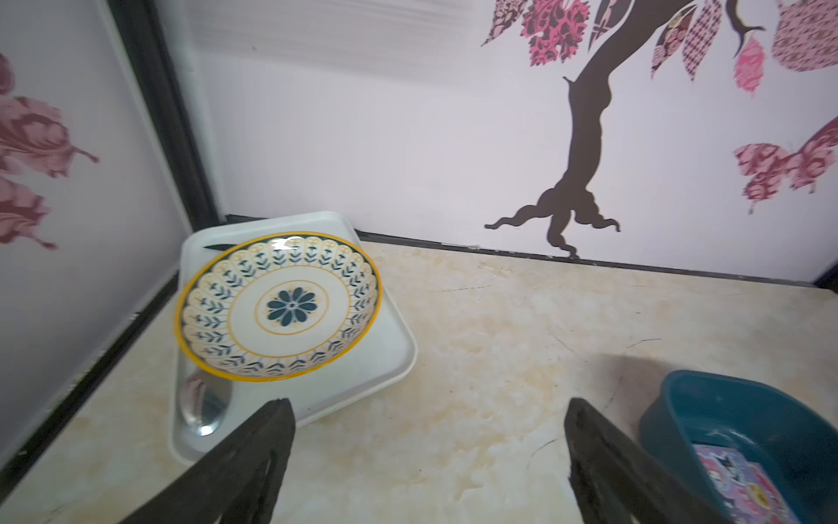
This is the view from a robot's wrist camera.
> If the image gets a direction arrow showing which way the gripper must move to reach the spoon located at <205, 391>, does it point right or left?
left
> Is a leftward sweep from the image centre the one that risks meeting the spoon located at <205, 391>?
yes
